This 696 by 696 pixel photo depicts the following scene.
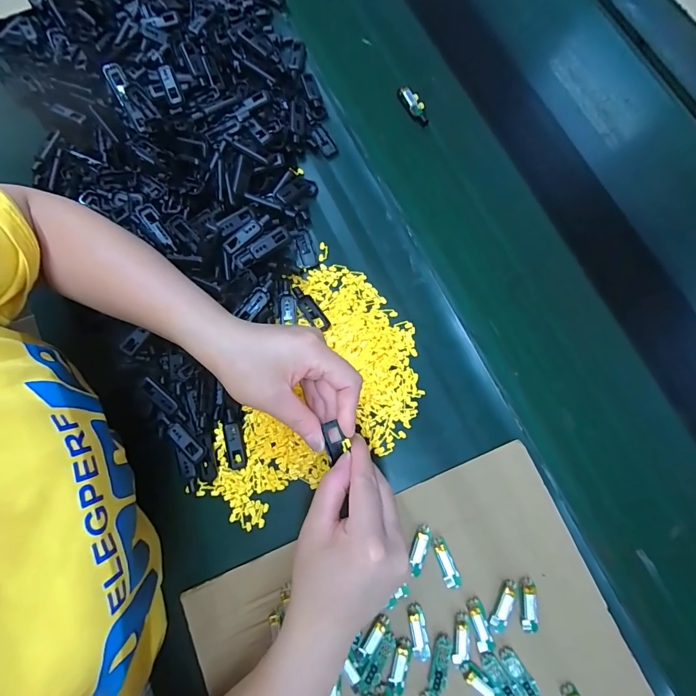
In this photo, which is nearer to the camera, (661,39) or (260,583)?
(260,583)

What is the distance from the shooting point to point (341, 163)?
17.25 inches

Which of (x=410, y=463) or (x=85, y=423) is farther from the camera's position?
(x=410, y=463)

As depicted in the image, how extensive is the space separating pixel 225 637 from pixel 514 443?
31.6 centimetres

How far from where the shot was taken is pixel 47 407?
22.3 cm

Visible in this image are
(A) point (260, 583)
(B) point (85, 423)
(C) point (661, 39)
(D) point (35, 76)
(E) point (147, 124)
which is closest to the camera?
(B) point (85, 423)

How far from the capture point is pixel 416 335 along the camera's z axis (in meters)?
0.39

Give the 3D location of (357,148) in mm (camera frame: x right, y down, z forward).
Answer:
(11, -237, 446)

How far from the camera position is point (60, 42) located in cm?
44.7

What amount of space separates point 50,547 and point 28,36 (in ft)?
1.96

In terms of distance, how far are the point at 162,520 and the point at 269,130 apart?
410 mm

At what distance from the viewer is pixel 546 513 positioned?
353 millimetres

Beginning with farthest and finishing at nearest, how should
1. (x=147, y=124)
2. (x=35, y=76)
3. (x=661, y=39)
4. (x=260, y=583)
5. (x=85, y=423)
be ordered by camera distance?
(x=661, y=39) > (x=35, y=76) > (x=147, y=124) > (x=260, y=583) > (x=85, y=423)

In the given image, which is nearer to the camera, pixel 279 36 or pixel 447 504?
pixel 447 504

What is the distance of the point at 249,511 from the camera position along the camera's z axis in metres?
0.35

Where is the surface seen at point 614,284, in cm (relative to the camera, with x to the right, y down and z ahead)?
(47.7, -11.3, 66.9)

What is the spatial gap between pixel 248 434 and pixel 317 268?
0.19 m

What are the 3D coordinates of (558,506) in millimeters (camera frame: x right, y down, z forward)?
(201, 151, 358)

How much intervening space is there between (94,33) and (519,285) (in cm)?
56.4

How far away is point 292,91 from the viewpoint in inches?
17.43

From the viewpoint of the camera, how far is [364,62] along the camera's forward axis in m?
0.48

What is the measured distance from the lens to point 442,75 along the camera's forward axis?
17.15 inches

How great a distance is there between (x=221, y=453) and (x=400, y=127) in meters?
0.43
